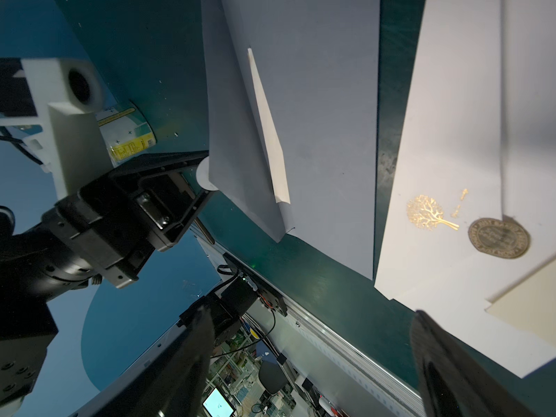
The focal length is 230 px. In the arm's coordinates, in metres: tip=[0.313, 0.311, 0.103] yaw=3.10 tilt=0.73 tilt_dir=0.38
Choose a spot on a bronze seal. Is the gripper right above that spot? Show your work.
Bronze seal: pixel (500, 239)
Spot straight below the gripper: (401, 200)
Offset right in the image ~ 0.051 m
Offset up in the image ~ 0.005 m (as if seen from straight overhead; perspective puts the point's pixel below the landing spot)
Image right, in the arm's axes = (cos(yaw), sin(yaw)) = (cos(3.10), sin(3.10)) = (-0.999, 0.042)
Image up, in the arm's axes = (-sin(yaw), cos(yaw)) = (-0.042, -0.999)
Move = offset right * image right + offset up * image up = 0.051 * (-0.999, 0.042) + 0.005 * (-0.042, -0.999) = (-0.051, -0.003) m
Target = tip + move = (0.313, 0.311) + (-0.051, -0.003) = (0.262, 0.308) m
Length of the move = sqrt((-0.051)**2 + (-0.003)**2) = 0.051 m
Lined up (within 0.02 m)? 0.051 >= 0.02, so no
